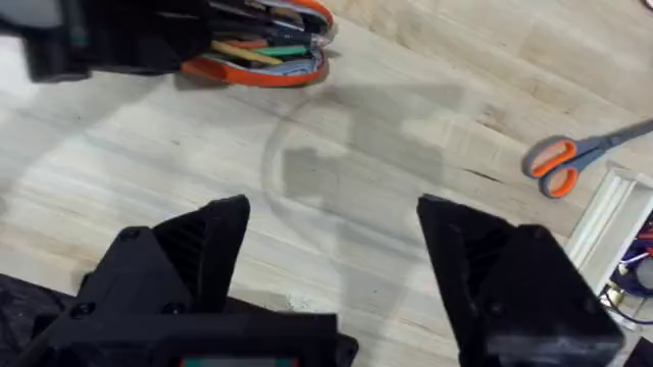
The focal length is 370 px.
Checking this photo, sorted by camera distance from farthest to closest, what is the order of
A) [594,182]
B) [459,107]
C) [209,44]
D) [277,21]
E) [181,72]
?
[594,182], [459,107], [181,72], [277,21], [209,44]

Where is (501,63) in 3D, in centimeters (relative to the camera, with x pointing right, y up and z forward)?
(20.9, 14.0, 45.6)

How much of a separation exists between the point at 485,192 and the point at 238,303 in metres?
0.36

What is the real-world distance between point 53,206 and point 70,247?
5.5 cm

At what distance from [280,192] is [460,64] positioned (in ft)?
0.89

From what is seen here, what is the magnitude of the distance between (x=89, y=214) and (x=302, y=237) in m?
0.26

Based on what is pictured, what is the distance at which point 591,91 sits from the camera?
0.47 meters

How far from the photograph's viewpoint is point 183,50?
0.883 feet

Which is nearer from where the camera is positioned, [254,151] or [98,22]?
[98,22]

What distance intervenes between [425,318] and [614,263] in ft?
0.84

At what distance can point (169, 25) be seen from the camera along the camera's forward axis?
0.26m

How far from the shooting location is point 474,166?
48.1 centimetres

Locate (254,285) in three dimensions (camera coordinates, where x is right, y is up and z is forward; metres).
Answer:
(-0.101, -0.143, 0.495)

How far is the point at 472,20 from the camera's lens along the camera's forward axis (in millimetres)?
444

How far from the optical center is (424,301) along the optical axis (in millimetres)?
517

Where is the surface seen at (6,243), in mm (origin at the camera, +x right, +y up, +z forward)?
(-399, -80, 458)

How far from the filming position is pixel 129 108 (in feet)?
1.44

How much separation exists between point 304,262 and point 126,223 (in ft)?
0.75

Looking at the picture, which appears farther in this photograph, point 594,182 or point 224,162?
point 594,182

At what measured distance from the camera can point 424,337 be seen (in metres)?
0.53

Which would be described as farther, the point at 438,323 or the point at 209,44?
the point at 438,323

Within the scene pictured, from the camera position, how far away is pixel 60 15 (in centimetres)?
20.2

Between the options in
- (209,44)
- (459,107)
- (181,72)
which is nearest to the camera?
(209,44)
